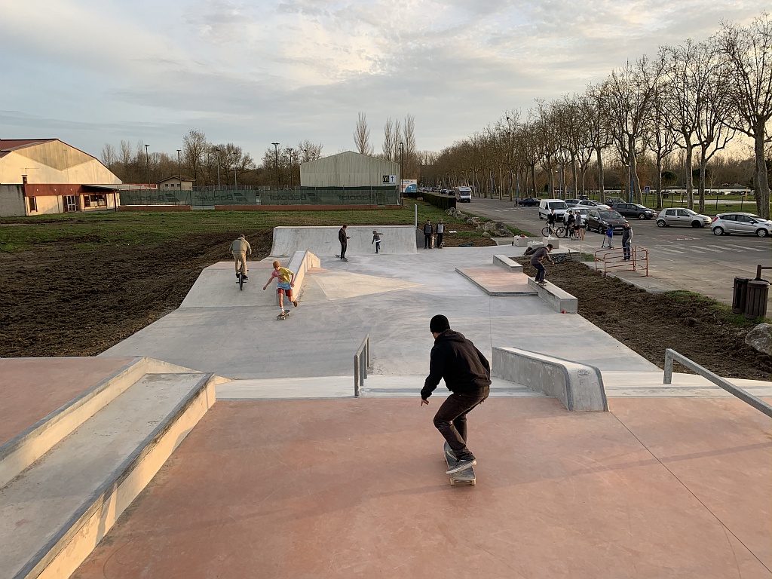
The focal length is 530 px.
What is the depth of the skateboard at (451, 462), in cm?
409.0
